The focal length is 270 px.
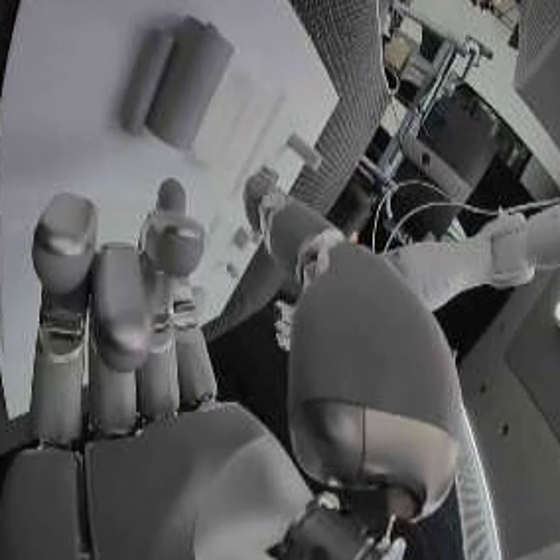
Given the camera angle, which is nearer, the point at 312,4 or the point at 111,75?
the point at 111,75

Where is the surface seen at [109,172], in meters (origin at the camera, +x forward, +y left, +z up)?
(0.140, 0.108, 0.055)

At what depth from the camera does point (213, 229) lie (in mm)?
292

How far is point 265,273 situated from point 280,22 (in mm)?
441

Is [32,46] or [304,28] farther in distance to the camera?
[304,28]

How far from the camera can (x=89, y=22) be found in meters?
0.077

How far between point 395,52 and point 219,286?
1370mm

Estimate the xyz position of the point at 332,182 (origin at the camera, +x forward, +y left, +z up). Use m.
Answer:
(0.616, -0.129, 0.182)

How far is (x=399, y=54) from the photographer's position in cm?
112.4

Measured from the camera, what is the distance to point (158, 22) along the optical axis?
0.107m

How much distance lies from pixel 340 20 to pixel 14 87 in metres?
0.322

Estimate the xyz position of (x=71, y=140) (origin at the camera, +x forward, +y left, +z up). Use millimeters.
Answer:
(106, 111, 61)

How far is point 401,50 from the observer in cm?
111.6

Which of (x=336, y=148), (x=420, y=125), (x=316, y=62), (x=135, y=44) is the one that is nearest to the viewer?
(x=135, y=44)

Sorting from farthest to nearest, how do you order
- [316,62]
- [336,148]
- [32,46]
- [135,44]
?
[336,148], [316,62], [135,44], [32,46]

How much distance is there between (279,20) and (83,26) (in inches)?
6.15

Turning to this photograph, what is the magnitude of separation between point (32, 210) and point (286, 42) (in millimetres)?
228

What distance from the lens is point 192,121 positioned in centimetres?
13.3

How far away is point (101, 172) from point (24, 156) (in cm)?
5.2

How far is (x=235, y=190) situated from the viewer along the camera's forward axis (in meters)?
0.275

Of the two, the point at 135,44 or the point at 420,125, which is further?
the point at 420,125

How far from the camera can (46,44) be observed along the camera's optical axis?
6.6 centimetres

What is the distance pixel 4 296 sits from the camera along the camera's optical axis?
0.111 m
